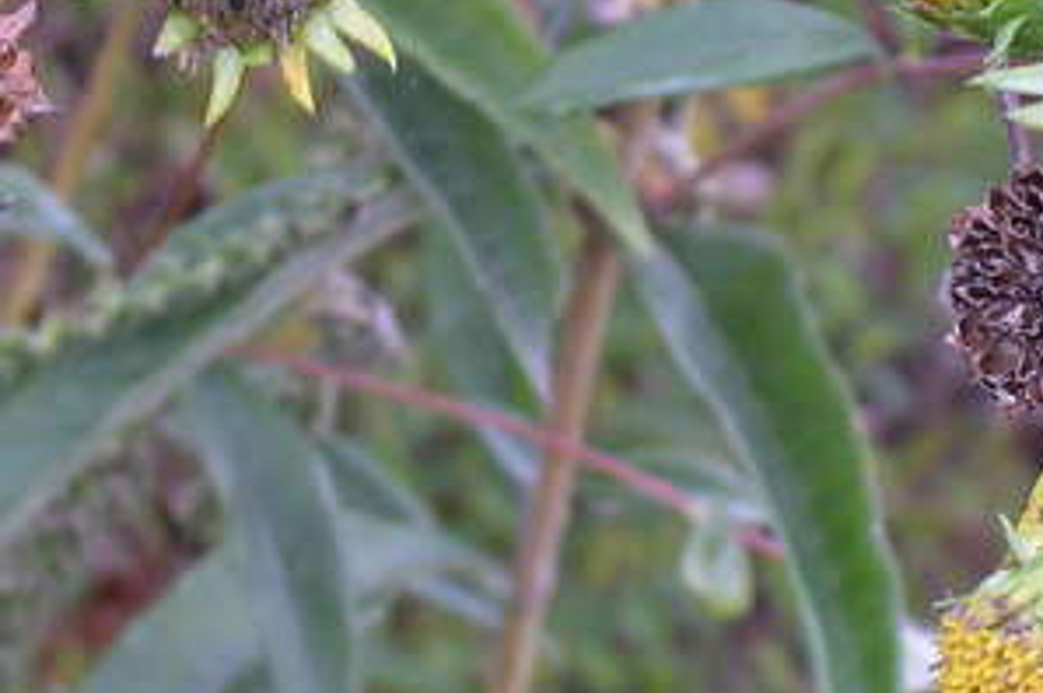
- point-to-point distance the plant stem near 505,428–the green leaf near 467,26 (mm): 46
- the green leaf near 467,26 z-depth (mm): 237
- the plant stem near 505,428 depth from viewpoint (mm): 269
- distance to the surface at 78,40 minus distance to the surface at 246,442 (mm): 121
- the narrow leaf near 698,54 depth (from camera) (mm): 245
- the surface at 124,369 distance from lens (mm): 257
